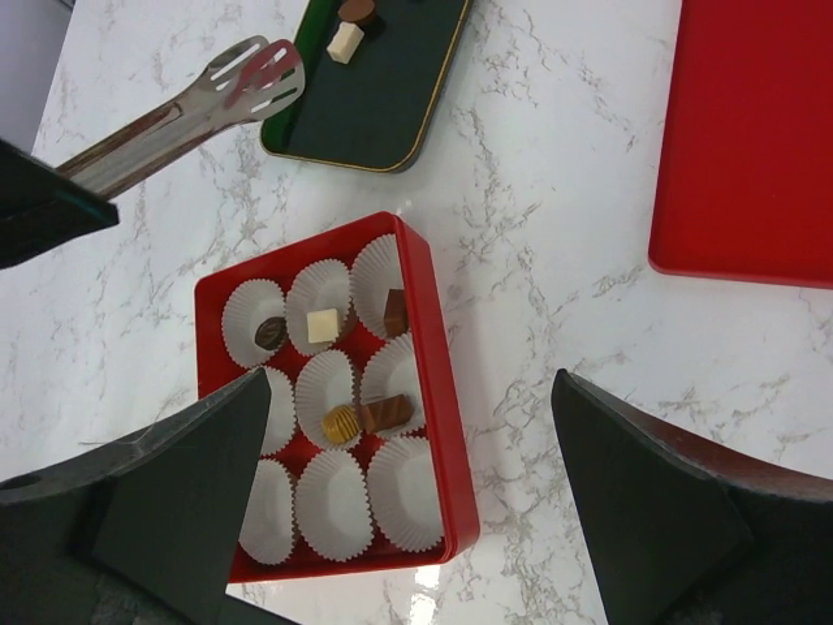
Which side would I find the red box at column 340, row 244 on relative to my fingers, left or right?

left

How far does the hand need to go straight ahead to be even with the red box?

9.2 inches

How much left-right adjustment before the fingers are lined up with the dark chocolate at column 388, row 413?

0.7 inches to the left

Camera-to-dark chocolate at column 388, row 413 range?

15.2 inches

